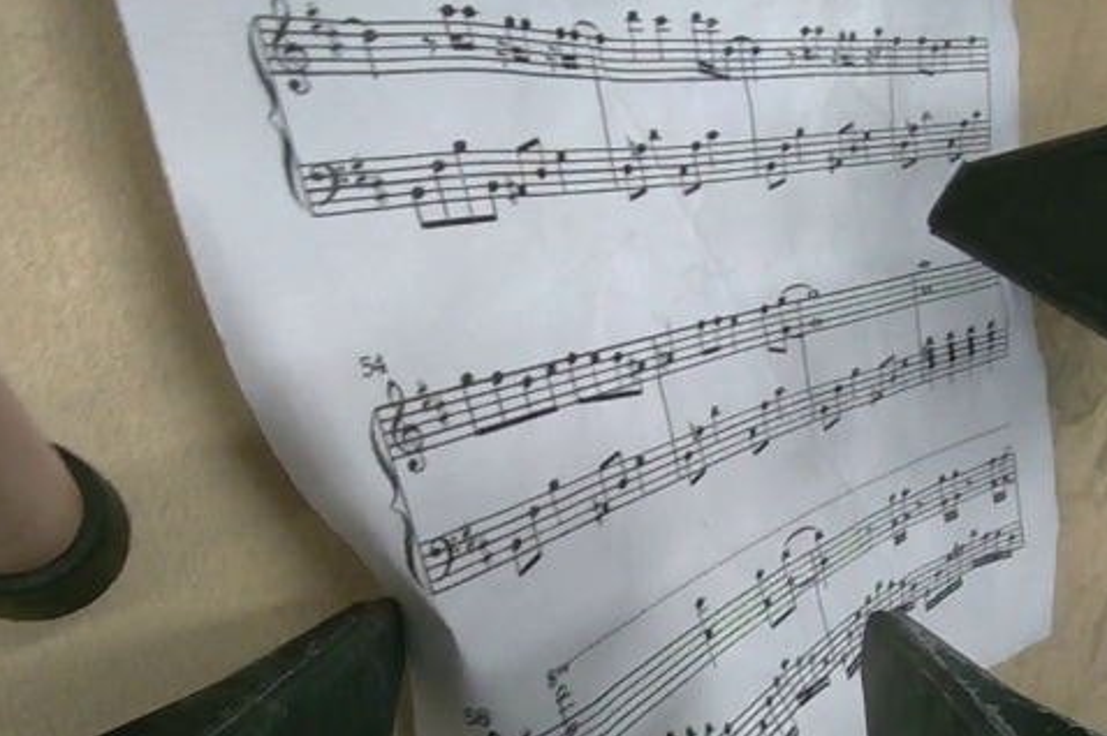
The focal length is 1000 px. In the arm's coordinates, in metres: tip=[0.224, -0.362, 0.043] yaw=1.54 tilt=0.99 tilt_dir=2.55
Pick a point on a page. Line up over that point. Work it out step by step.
Page: pixel (658, 366)
Where the gripper would land: (528, 598)
Offset right in the image ≈ 0.029 m
Offset up in the image ≈ 0.041 m
Image right, in the arm's axes = (cos(yaw), sin(yaw)) = (cos(1.54), sin(1.54)) = (0.031, 1.000)
Image up, in the arm's axes = (-sin(yaw), cos(yaw)) = (-1.000, 0.031)
Move = offset right · image right + offset up · image up = 0.029 · (0.031, 1.000) + 0.041 · (-1.000, 0.031) = (-0.040, 0.030) m
Goal = tip + move = (0.224, -0.362) + (-0.040, 0.030) = (0.184, -0.332) m
Length of the move = √((-0.040)² + 0.030²) = 0.050 m
Lined up already (within 0.02 m)? 0.050 ≥ 0.02, so no
